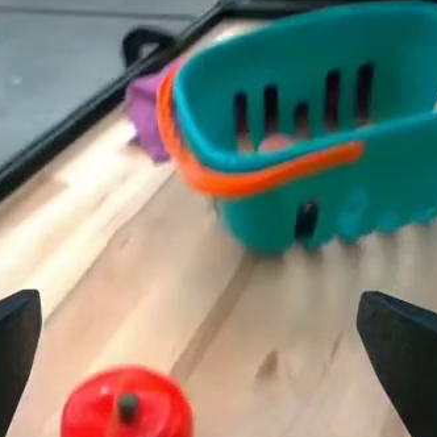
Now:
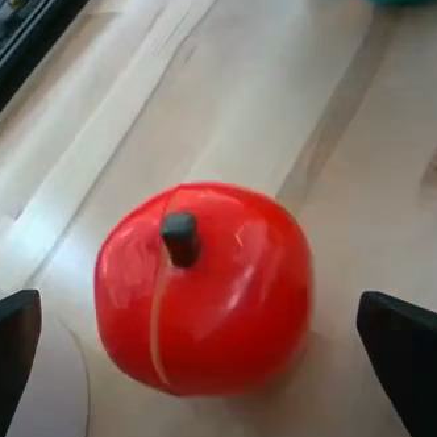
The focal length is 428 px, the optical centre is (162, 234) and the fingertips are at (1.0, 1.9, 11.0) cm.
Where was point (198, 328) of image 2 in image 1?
out of view
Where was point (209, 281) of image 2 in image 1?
[138, 434]
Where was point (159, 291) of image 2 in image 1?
[108, 435]
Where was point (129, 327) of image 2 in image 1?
out of view
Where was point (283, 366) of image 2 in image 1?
out of view
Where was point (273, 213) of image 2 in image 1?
[178, 394]
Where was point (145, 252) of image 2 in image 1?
[100, 409]
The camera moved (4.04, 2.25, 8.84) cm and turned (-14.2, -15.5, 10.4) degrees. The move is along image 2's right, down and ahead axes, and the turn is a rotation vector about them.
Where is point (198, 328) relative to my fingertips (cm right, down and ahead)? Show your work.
In image 1: out of view, so can't triangulate
Depth ≈ 9.6 cm
Right of the camera = (x - centre x) · depth / focal length = (198 - 162) · 9.6 / 428 = 0.8 cm
Down from the camera = (y - centre y) · depth / focal length = (328 - 234) · 9.6 / 428 = 2.1 cm
Offset = (right, down, depth) - fingertips = (0.8, 2.1, 9.6) - (1.0, 1.9, 11.0) = (-0.2, 0.2, -1.4) cm
Between the fingers? yes
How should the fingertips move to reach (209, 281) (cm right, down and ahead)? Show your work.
In image 1: (138, 434)
Lens distortion: small
Corrected for the turn = (138, 434) rotated by (14.2, 15.5, -10.4) degrees = (278, 311)
Shift in x = 278 - 209 = 69 px
Pixels from centre = 278 - 162 = 116 px
Depth = (focal length · move right - pixels from centre · move ahead) / shift = (428 · 4.04 - 116 · 8.84) / 69 = (1729.12 - 1025.44) / 69 = 703.68 / 69 = 10.2 cm
Right of the camera = (x - centre x) · depth / focal length = (209 - 162) · 10.2 / 428 = 1.1 cm
Down from the camera = (y - centre y) · depth / focal length = (281 - 234) · 10.2 / 428 = 1.1 cm
Offset = (right, down, depth) - fingertips = (1.1, 1.1, 10.2) - (1.0, 1.9, 11.0) = (0.1, -0.8, -0.8) cm
Between the fingers? maybe
